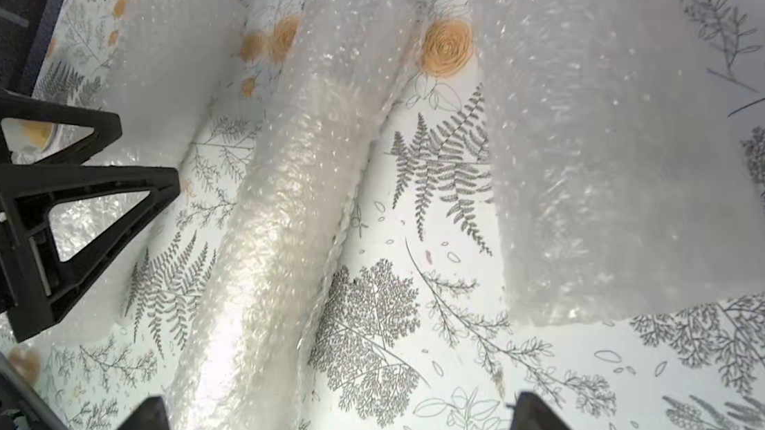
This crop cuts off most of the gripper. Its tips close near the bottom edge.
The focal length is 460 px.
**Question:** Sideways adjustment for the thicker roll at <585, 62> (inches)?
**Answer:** In the left-right direction, the thicker roll at <585, 62> is displaced from the claw by 3.7 inches right.

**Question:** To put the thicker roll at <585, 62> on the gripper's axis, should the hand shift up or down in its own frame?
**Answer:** In the gripper's frame, the vertical direction toward the thicker roll at <585, 62> is up.

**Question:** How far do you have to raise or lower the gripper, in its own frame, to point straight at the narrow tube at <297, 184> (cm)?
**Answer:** The up/down move of the end effector in its own frame that lines it up with the narrow tube at <297, 184> is 5.3 centimeters down.

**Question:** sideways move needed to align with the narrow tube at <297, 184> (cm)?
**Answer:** Taken left-right from the claw, the narrow tube at <297, 184> is located 2.5 centimeters left.

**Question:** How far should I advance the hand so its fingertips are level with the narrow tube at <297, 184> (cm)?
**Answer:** Only counting the approach direction, the narrow tube at <297, 184> is forward of the fingertip plane by 18.4 centimeters.

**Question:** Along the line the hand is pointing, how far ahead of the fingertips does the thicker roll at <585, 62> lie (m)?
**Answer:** The forward distance from the fingertips along the gripper's pointing direction to the thicker roll at <585, 62> is 0.113 meters.

